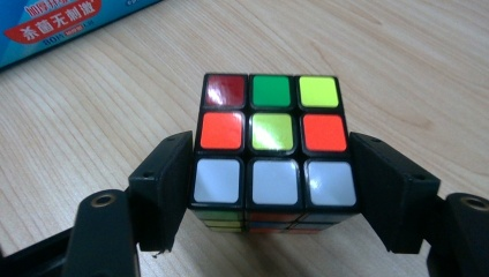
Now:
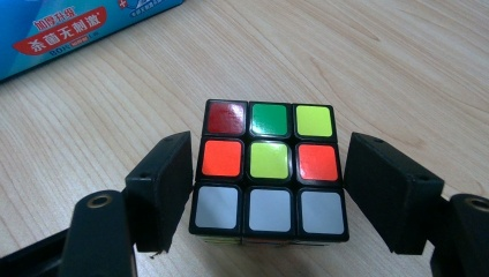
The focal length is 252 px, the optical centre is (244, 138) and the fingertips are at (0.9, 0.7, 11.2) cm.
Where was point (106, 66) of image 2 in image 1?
[101, 55]
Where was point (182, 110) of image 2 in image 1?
[180, 96]
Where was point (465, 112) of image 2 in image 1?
[473, 92]
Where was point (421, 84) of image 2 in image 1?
[426, 66]
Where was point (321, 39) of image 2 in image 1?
[321, 24]
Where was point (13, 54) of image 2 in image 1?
[5, 42]
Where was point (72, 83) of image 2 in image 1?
[66, 73]
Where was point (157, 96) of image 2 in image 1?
[154, 83]
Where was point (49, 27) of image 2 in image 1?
[41, 13]
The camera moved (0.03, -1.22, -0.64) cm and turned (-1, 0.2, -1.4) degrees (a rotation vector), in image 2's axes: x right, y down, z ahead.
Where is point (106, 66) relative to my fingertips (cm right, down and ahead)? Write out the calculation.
Same point in image 1: (101, 55)
Lens distortion: small
With the camera's turn undone = (101, 55) rotated by (1, -0.2, 1.4) degrees = (101, 46)
Disparity in y = 46 - 66 = -20 px
Pixels from centre = 46 - 138 = -92 px
Depth = (focal length * move down - pixels from centre * move ahead) / disparity = (252 * (-1.22) - (-92) * (-0.64)) / (-20) = (-307.44 - 58.88) / (-20) = -366.32 / (-20) = 18.3 cm
Right of the camera = (x - centre x) * depth / focal length = (106 - 244) * 18.3 / 252 = -10.0 cm
Down from the camera = (y - centre y) * depth / focal length = (66 - 138) * 18.3 / 252 = -5.2 cm
Offset = (right, down, depth) - fingertips = (-10.0, -5.2, 18.3) - (0.9, 0.7, 11.2) = (-10.9, -5.9, 7.1) cm
Between the fingers? no
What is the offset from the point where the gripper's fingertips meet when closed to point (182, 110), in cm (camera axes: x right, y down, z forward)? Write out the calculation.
Same point in image 1: (180, 96)
Lens distortion: small
With the camera's turn undone = (180, 96) rotated by (1, -0.2, 1.4) degrees = (180, 90)
Disparity in y = 90 - 110 = -20 px
Pixels from centre = 90 - 138 = -48 px
Depth = (focal length * move down - pixels from centre * move ahead) / disparity = (252 * (-1.22) - (-48) * (-0.64)) / (-20) = (-307.44 - 30.72) / (-20) = -338.16 / (-20) = 16.9 cm
Right of the camera = (x - centre x) * depth / focal length = (182 - 244) * 16.9 / 252 = -4.2 cm
Down from the camera = (y - centre y) * depth / focal length = (110 - 138) * 16.9 / 252 = -1.9 cm
Offset = (right, down, depth) - fingertips = (-4.2, -1.9, 16.9) - (0.9, 0.7, 11.2) = (-5.1, -2.6, 5.7) cm
Between the fingers? no
